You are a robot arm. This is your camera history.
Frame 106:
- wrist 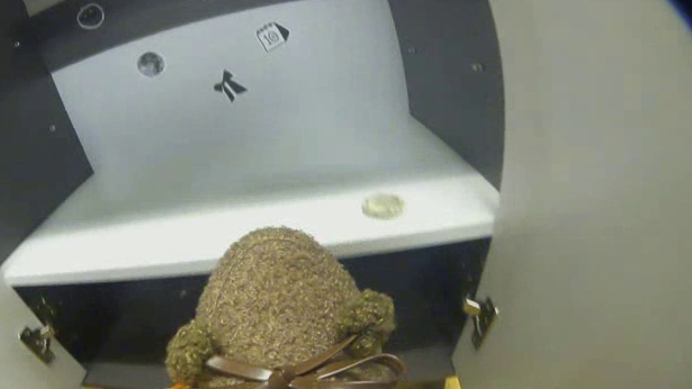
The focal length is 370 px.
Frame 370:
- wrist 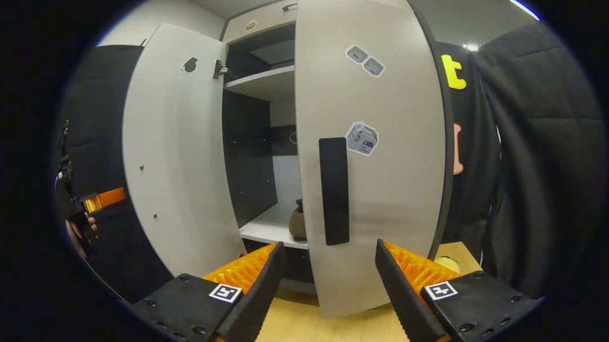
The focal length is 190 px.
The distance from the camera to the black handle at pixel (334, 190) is 260 mm.
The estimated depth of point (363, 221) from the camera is 284 mm.
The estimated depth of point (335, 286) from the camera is 320 mm.
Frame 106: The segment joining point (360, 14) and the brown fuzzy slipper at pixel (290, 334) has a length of 470 mm.
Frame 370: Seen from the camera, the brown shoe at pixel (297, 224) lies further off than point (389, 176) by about 155 mm.
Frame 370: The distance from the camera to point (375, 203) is 277 mm.
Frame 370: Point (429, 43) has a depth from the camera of 206 mm.
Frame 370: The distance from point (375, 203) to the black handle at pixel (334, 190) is 77 mm.
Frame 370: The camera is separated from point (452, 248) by 616 mm.
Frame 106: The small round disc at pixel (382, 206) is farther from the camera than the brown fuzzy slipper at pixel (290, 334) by 185 mm.
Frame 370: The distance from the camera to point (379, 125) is 251 mm.
